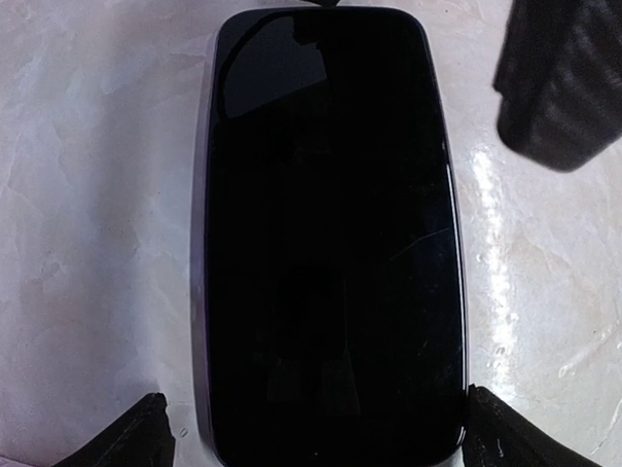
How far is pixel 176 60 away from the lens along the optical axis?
0.11 m

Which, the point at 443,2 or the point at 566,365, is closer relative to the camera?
the point at 566,365

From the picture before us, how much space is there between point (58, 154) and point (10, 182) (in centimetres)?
2.7

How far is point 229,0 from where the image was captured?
11.8 cm

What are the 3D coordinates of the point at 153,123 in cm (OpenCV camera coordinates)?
(-5.3, -3.7, 11.0)

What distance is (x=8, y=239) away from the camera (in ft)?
0.34

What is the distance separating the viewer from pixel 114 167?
10.8 centimetres

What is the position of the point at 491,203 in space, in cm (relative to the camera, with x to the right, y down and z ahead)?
(5.7, -1.0, 10.5)

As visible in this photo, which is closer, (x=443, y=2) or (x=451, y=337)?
(x=451, y=337)

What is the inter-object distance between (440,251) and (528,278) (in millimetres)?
36

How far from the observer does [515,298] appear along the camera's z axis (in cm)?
10.0

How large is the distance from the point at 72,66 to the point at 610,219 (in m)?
0.22

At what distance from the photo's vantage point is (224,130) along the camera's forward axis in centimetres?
10.2

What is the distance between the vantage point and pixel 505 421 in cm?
6.9

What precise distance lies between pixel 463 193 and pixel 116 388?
12.6cm

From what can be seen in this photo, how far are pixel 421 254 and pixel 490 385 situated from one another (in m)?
0.05

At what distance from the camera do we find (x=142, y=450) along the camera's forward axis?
0.08 metres

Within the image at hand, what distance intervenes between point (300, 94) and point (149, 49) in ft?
0.21

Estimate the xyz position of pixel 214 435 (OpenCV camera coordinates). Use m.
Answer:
(-0.027, 0.056, 0.087)

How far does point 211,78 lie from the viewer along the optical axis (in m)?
0.11
